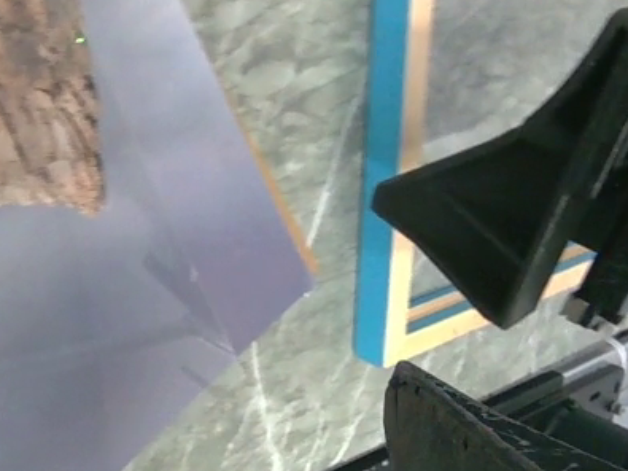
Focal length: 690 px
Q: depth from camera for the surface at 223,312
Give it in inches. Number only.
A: 11.3
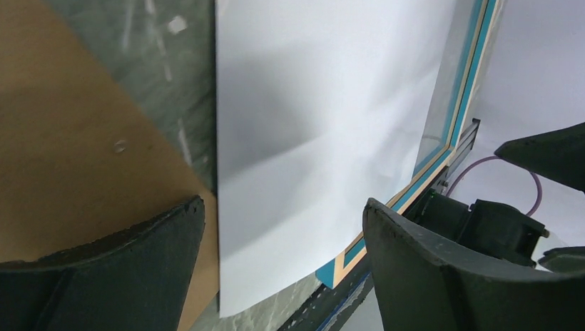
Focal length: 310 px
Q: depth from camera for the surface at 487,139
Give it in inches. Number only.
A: 25.8
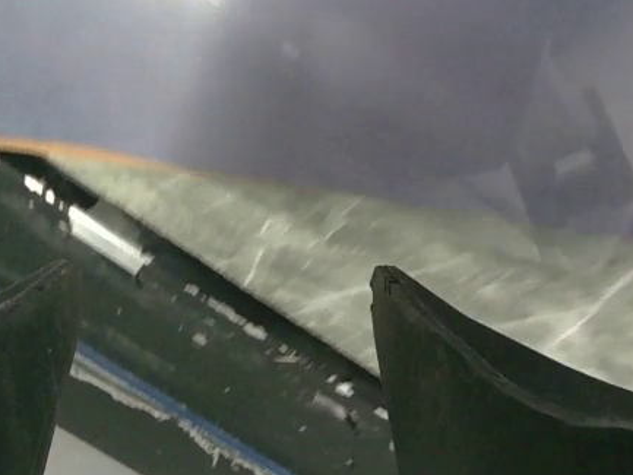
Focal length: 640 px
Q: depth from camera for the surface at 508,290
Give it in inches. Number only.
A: 7.3
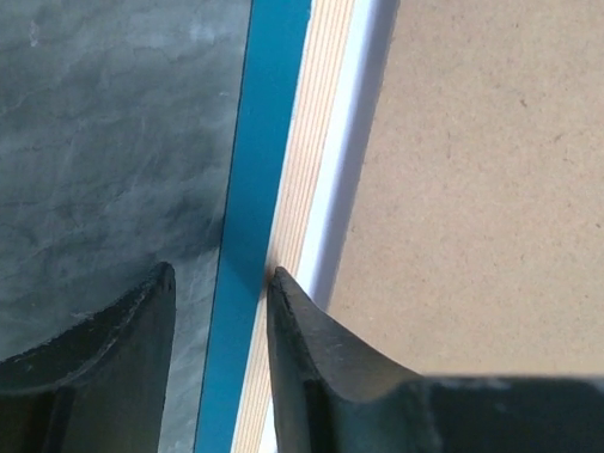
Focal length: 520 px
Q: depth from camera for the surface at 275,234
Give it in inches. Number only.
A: 6.2
